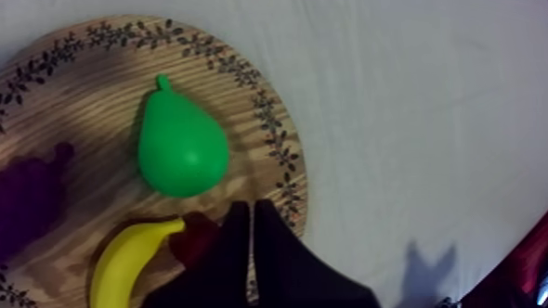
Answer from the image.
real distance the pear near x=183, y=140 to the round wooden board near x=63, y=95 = 11.3 centimetres.
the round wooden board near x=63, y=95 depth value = 26.8 centimetres.
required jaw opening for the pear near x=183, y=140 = 7.8 centimetres.
